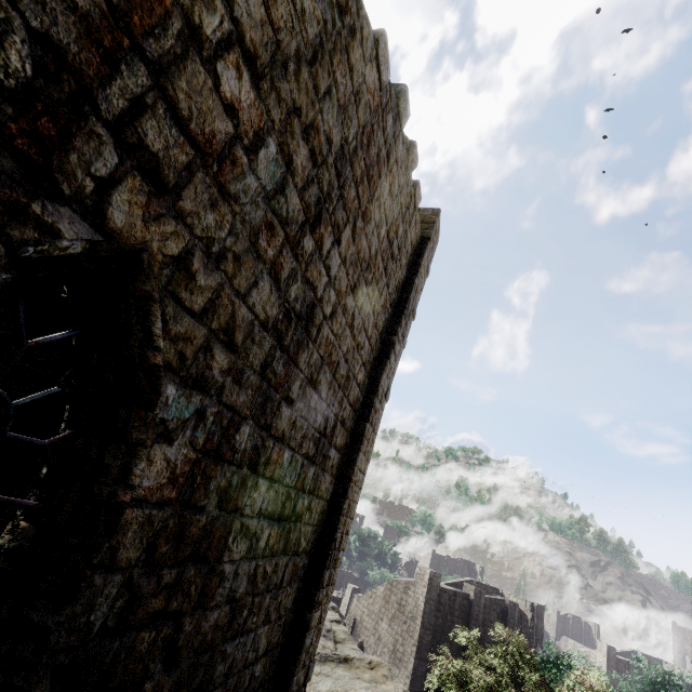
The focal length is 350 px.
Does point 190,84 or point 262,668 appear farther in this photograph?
point 262,668

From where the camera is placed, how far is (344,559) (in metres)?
66.8

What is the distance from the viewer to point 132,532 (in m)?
2.67

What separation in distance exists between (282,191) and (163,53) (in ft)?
5.09

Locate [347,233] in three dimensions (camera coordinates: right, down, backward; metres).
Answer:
(0.03, -1.77, -5.42)

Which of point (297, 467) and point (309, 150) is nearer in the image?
point (309, 150)

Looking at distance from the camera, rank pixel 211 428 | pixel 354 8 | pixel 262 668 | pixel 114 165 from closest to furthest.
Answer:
1. pixel 114 165
2. pixel 211 428
3. pixel 354 8
4. pixel 262 668

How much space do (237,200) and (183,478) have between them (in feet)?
8.17

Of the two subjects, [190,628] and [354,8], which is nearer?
[190,628]

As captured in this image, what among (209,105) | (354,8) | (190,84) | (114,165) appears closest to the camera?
(114,165)

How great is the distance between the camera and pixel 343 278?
563 centimetres

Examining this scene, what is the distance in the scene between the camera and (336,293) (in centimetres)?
552

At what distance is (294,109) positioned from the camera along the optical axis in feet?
11.5

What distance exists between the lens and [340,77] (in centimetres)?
418

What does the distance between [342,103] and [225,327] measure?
10.8 feet

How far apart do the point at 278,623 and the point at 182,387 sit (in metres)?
5.05

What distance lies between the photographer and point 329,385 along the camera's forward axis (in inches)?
234

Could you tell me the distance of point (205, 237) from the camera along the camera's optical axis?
2.77m

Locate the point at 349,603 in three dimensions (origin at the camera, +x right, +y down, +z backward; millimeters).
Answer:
(480, 32677, -43844)

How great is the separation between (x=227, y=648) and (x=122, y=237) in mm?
4932

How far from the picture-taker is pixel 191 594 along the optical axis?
3.46m

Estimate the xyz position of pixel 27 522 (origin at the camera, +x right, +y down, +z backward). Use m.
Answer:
(-2.15, 1.19, -2.34)

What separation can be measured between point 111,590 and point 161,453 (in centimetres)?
101
